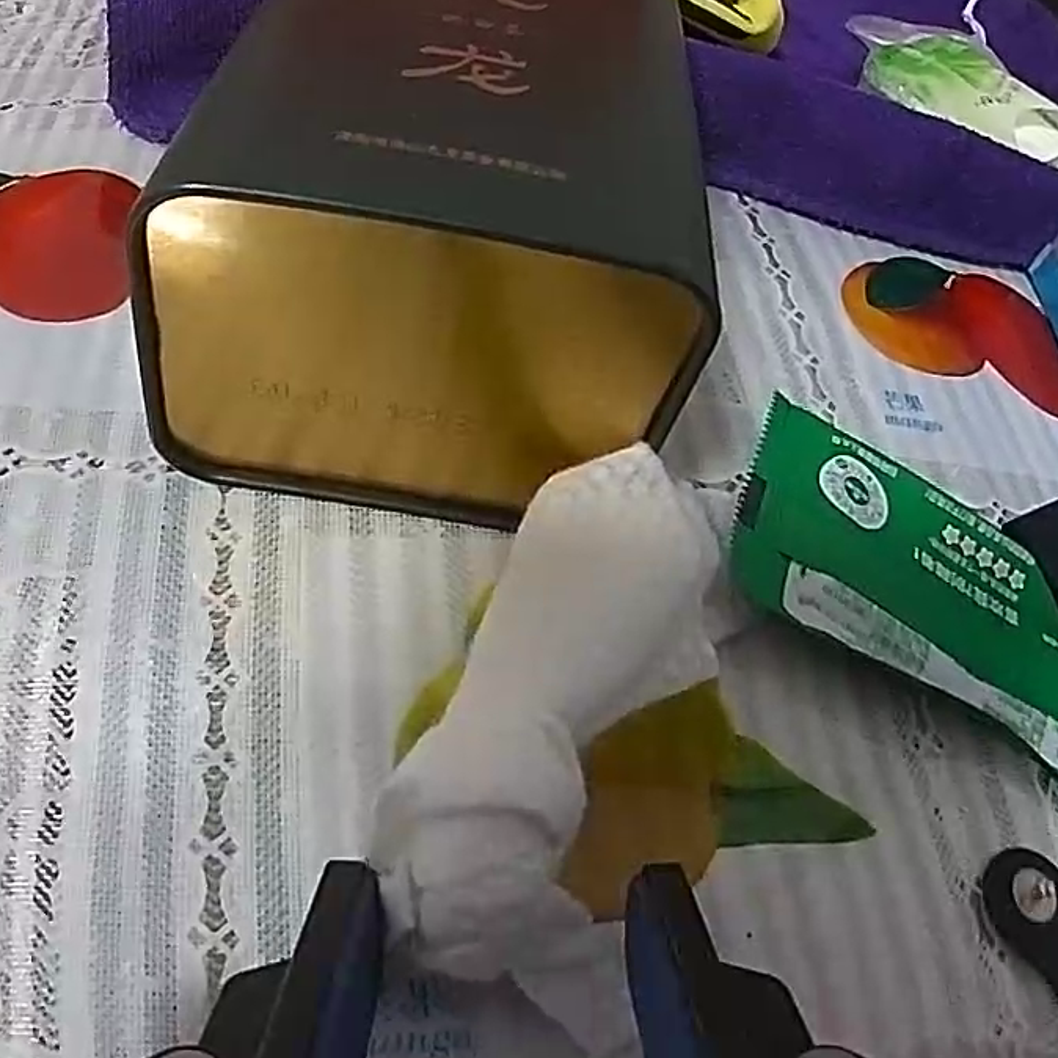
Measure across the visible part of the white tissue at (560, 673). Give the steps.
True size: about 7.7 cm
Endpoints: (490, 979), (611, 454)
Size in the image = sqrt((611 - 490)^2 + (979 - 454)^2) = 539 px
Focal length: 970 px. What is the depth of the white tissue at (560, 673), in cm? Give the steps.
Depth = focal length * true size / size in the image = 970 * 7.7 / 539 = 13.9 cm
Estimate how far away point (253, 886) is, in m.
0.13
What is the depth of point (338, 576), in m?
0.15
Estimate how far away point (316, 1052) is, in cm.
8.5
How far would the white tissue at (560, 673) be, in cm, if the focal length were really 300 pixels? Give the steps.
Depth = focal length * true size / size in the image = 300 * 7.7 / 539 = 4.3 cm
